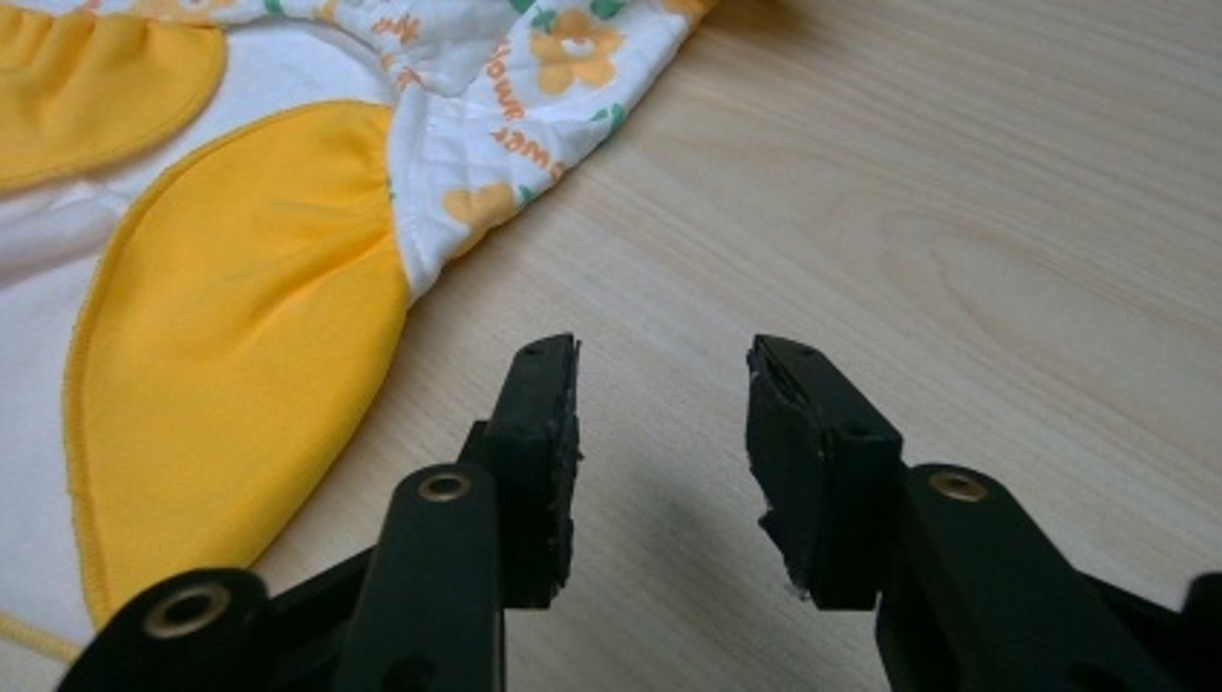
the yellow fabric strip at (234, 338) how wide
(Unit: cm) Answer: Roughly 7.6 centimeters.
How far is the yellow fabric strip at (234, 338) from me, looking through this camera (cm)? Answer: Roughly 14.4 centimeters.
